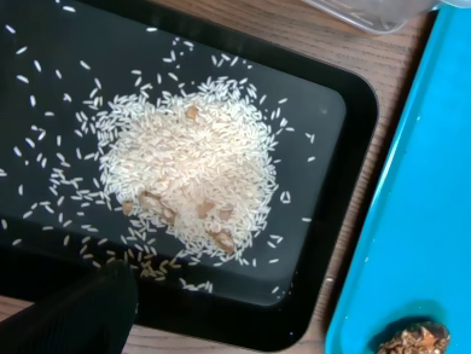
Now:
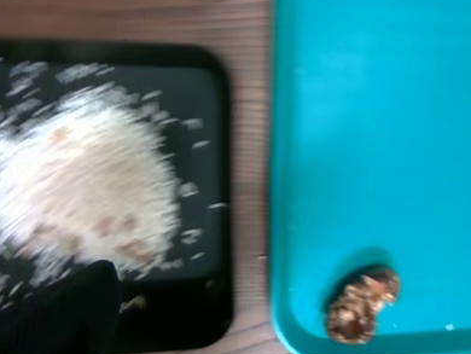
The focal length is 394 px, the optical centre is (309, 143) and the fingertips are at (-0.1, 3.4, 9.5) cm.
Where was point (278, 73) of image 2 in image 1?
[401, 115]
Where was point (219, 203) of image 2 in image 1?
[309, 218]
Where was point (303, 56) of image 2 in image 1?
[423, 109]
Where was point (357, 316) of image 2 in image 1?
out of view
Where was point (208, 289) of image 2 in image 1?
[273, 294]
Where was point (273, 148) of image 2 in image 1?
[377, 182]
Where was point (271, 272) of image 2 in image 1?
[338, 296]
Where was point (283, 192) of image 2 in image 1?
[370, 225]
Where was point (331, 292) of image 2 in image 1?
[382, 332]
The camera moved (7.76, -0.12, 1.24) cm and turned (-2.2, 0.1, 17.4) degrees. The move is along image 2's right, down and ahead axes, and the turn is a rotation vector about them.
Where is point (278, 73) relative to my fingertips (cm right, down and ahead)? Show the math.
Same point in image 1: (401, 115)
Lens distortion: small
Without the rotation = (401, 115) rotated by (2.2, -0.1, -17.4) degrees = (386, 74)
Shift in x = 386 − 278 = 108 px
Pixels from centre = 386 − 309 = 77 px
Depth = (focal length × move right − pixels from centre × move ahead) ÷ shift = (394 × 7.76 − 77 × 1.24) ÷ 108 = (3057.44 − 95.48) ÷ 108 = 2961.96 ÷ 108 = 27.4 cm
Right of the camera = (x − centre x) × depth ÷ focal length = (278 − 309) × 27.4 ÷ 394 = -2.2 cm
Down from the camera = (y − centre y) × depth ÷ focal length = (73 − 143) × 27.4 ÷ 394 = -4.9 cm
Offset = (right, down, depth) − fingertips = (-2.2, -4.9, 27.4) − (-0.1, 3.4, 9.5) = (-2.1, -8.3, 17.9) cm
Between the fingers? no
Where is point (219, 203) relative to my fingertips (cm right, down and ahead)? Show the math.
Same point in image 1: (309, 218)
Lens distortion: small
Without the rotation = (309, 218) rotated by (2.2, -0.1, -17.4) degrees = (328, 199)
Shift in x = 328 − 219 = 109 px
Pixels from centre = 328 − 309 = 19 px
Depth = (focal length × move right − pixels from centre × move ahead) ÷ shift = (394 × 7.76 − 19 × 1.24) ÷ 109 = (3057.44 − 23.56) ÷ 109 = 3033.88 ÷ 109 = 27.8 cm
Right of the camera = (x − centre x) × depth ÷ focal length = (219 − 309) × 27.8 ÷ 394 = -6.4 cm
Down from the camera = (y − centre y) × depth ÷ focal length = (203 − 143) × 27.8 ÷ 394 = 4.2 cm
Offset = (right, down, depth) − fingertips = (-6.4, 4.2, 27.8) − (-0.1, 3.4, 9.5) = (-6.3, 0.8, 18.3) cm
Between the fingers? no
